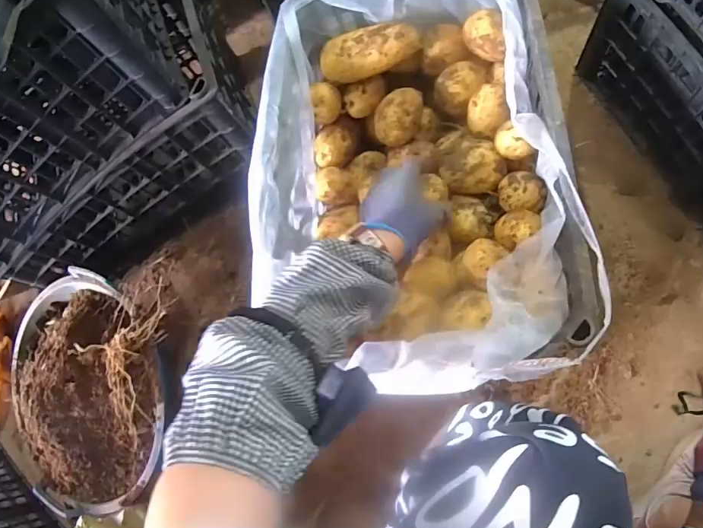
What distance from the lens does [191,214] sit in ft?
2.711

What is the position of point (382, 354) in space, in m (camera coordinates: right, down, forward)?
(0.029, 0.087, 0.446)

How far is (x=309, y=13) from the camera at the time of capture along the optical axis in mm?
587

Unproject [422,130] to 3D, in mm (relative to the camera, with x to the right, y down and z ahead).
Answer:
(99, -198, 668)

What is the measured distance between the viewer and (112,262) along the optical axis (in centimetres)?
86.5

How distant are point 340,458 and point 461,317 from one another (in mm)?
371

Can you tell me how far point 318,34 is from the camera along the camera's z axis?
63.2 centimetres

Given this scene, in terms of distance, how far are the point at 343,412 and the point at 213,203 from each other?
56.0 cm

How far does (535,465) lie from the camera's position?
0.199 m

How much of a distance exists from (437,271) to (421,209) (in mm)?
81

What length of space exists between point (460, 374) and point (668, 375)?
18.96 inches

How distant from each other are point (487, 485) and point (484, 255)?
328mm

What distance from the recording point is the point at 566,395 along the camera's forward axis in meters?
0.661

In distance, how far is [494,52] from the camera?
56.3 cm

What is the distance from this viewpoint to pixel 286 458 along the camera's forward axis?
0.267 meters

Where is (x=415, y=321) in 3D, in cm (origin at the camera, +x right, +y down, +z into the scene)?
(6.9, 6.2, 49.6)

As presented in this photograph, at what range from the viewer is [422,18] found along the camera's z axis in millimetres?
617
